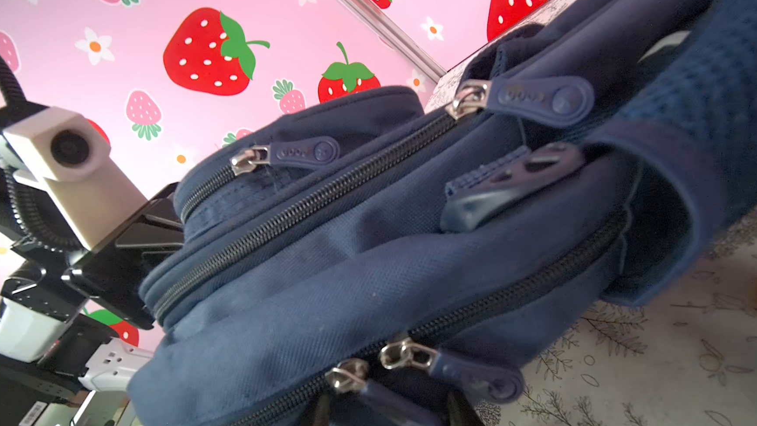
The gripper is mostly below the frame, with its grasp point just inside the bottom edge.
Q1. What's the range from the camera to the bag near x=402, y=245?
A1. About 9.7 centimeters

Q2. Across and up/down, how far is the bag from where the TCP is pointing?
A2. Right 0.6 centimeters; up 4.2 centimeters

